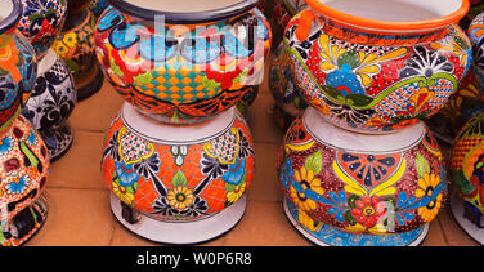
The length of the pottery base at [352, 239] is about 0.3 m.
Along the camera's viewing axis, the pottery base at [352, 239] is 2.0 m out.
